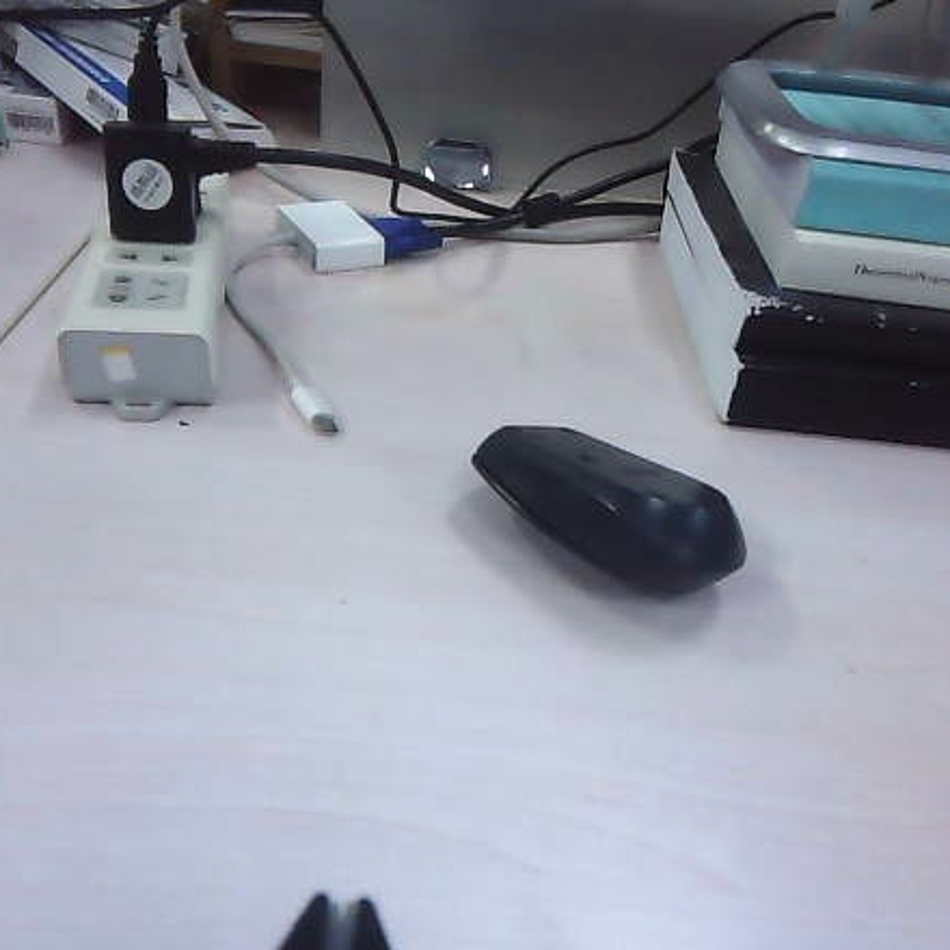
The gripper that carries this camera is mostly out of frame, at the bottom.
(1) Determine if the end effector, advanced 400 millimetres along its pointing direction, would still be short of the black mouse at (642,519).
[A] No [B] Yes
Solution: A
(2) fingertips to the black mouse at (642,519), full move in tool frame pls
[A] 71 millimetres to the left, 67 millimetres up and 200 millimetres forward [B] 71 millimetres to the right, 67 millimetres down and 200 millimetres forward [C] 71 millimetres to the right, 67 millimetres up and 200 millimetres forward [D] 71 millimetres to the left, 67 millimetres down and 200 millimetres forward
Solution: B
